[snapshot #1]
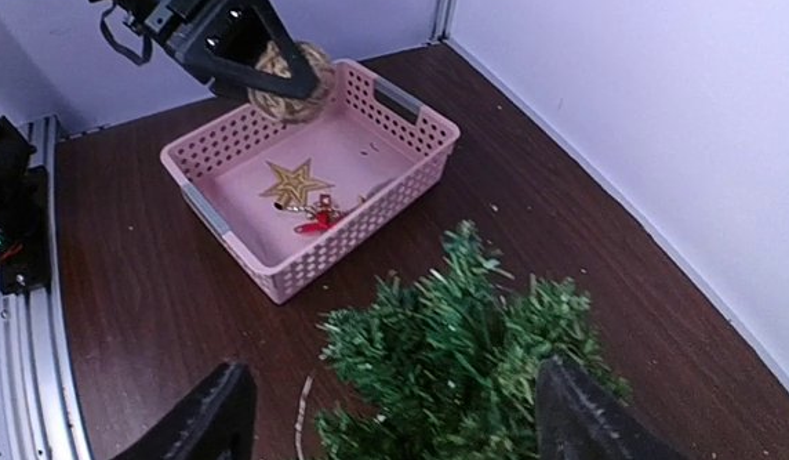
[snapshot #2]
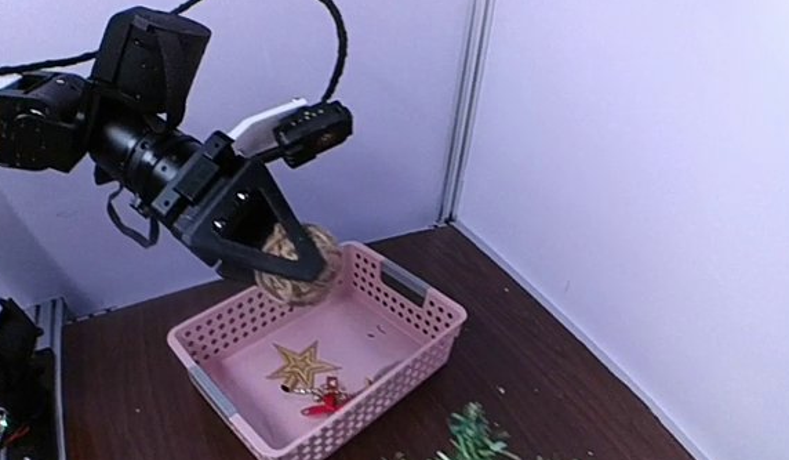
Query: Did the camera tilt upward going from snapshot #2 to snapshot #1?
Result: no
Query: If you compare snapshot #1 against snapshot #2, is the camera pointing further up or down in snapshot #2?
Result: up
